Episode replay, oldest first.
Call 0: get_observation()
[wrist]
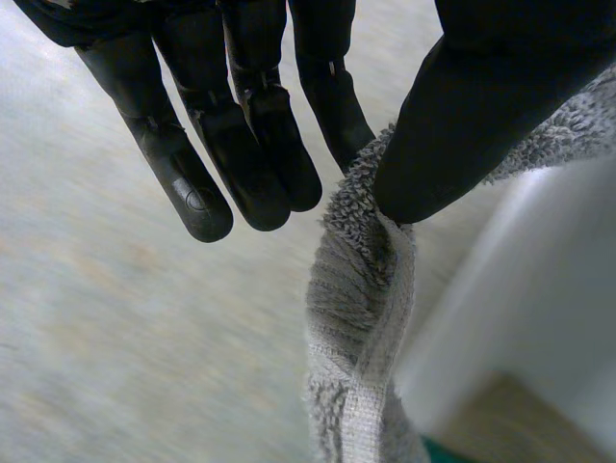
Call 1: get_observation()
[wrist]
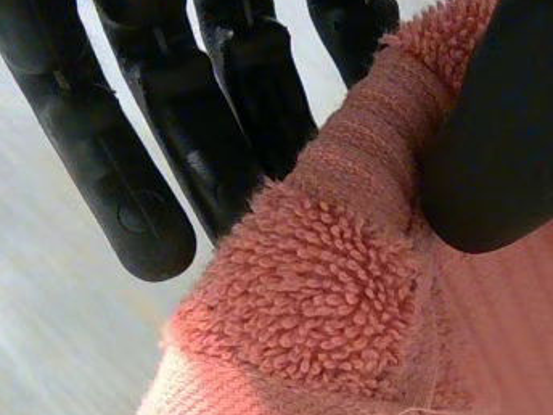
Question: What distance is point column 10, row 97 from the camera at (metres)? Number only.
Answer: 0.676

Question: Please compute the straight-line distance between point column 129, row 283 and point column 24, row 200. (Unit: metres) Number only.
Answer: 0.147

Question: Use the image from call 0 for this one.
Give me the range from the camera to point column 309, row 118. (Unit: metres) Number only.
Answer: 0.596

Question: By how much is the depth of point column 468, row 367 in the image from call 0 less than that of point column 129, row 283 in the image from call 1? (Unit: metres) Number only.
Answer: 0.169

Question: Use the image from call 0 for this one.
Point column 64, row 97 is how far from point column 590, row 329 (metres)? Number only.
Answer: 0.695

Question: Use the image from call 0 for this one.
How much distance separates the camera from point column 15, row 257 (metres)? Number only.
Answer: 0.517

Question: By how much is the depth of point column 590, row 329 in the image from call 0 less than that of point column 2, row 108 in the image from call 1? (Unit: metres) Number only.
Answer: 0.379

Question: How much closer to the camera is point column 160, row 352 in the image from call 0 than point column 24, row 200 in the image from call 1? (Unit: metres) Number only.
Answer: 0.110

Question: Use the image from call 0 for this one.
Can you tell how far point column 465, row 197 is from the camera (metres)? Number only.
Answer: 0.612

